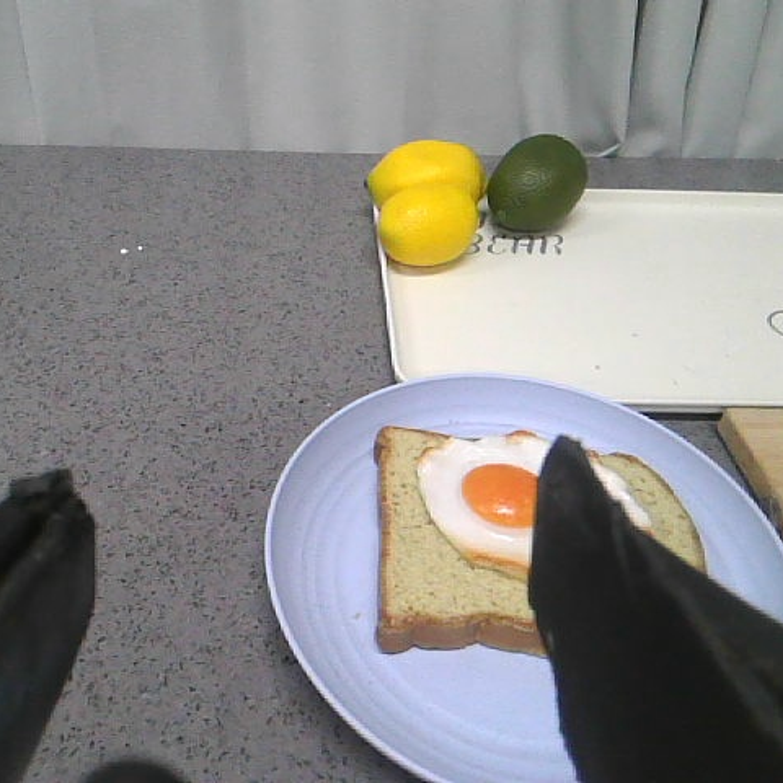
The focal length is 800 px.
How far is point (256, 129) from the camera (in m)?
0.720
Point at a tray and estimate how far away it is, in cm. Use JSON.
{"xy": [667, 300], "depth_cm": 55.2}
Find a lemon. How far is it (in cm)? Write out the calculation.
Position in the image: (424, 162)
Opposite edges: (368, 175), (482, 169)
Size in the image = sqrt((482 - 368)^2 + (175 - 169)^2) = 114 px
Physical size ≈ 8.4 cm
Distance from the camera = focal length * physical size / size in the image = 800 * 8.4 / 114 = 58.9 cm
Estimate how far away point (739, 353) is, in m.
0.507
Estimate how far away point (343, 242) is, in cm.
60.6
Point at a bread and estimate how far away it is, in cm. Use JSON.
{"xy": [444, 602], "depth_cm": 32.8}
